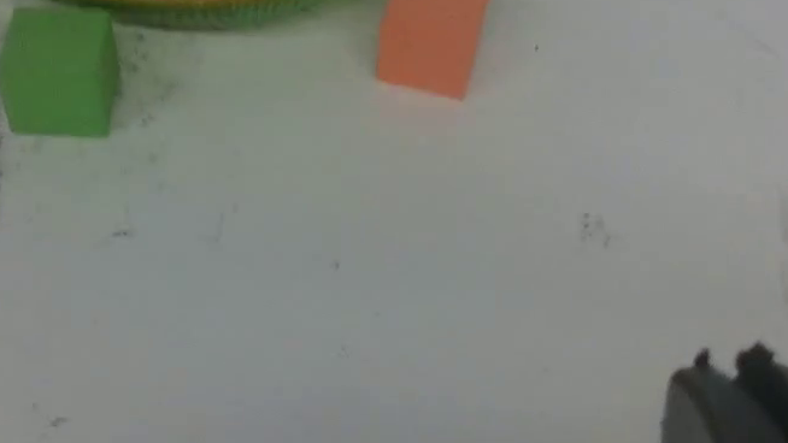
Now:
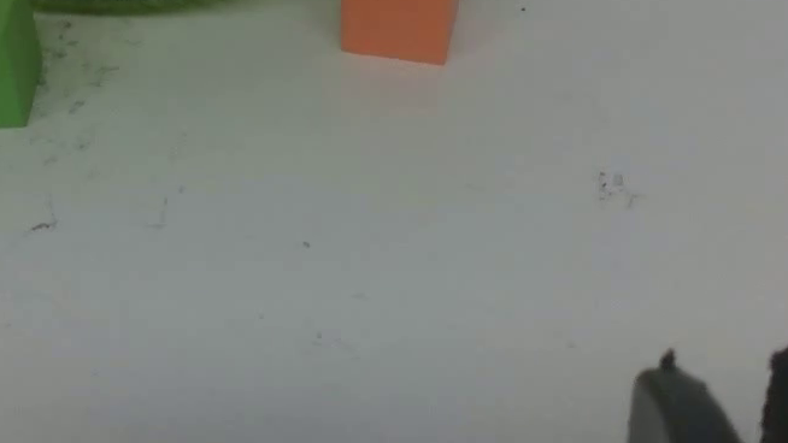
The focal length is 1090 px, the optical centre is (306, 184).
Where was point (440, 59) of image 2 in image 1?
[460, 94]
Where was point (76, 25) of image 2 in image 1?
[147, 39]
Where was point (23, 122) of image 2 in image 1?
[105, 132]
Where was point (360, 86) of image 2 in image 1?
[390, 117]
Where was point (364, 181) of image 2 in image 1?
[388, 210]
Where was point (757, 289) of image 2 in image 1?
[699, 332]
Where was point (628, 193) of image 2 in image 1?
[606, 236]
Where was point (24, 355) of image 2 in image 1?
[109, 349]
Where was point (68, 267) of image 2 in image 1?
[143, 273]
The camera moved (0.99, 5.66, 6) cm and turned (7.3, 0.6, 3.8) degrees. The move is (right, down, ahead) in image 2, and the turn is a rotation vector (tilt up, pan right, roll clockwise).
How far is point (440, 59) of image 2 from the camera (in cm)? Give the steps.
Match in image 1: (460, 94)
Lens distortion: small
With the camera's turn undone = (460, 94) rotated by (-7.3, -0.6, -3.8) degrees = (446, 223)
Disparity in y = 223 - 59 = 164 px
Pixels from centre = 223 - 184 = 39 px
Depth = (focal length * move down - pixels from centre * move ahead) / disparity = (1090 * 5.66 - 39 * 6) / 164 = (6169.4 - 234) / 164 = 5935.4 / 164 = 36.2 cm
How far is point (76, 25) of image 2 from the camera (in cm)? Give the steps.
Match in image 1: (147, 39)
Lens distortion: small
With the camera's turn undone = (147, 39) rotated by (-7.3, -0.6, -3.8) degrees = (132, 190)
Disparity in y = 190 - 25 = 165 px
Pixels from centre = 190 - 184 = 6 px
Depth = (focal length * move down - pixels from centre * move ahead) / disparity = (1090 * 5.66 - 6 * 6) / 165 = (6169.4 - 36) / 165 = 6133.4 / 165 = 37.2 cm
